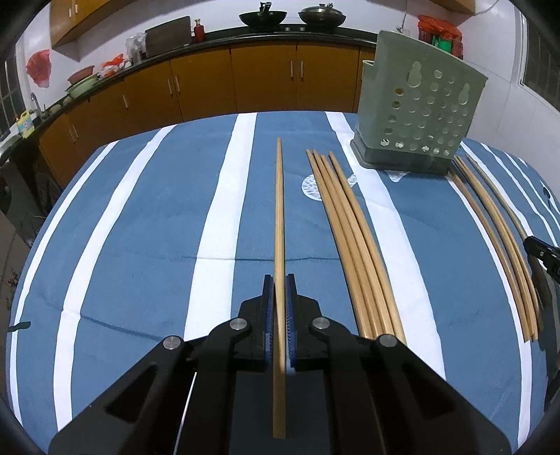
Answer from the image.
1. Give me the range from the camera to point column 453, row 266. [cm]
About 13.0cm.
2. Tell me if point column 230, row 285 is farther away than point column 243, row 390.
Yes.
3. What is the distance between the camera and point column 309, row 168, in cm?
About 20.5cm.
4. How far is point column 207, row 300 from me, looking through this camera, in cm?
About 12.4cm.
5. Estimate the true distance between point column 230, row 285 and point column 124, row 198. [cm]
About 16.2cm.
6. Which would the camera see as farther away: point column 383, row 269 or point column 124, row 198?
Point column 124, row 198.
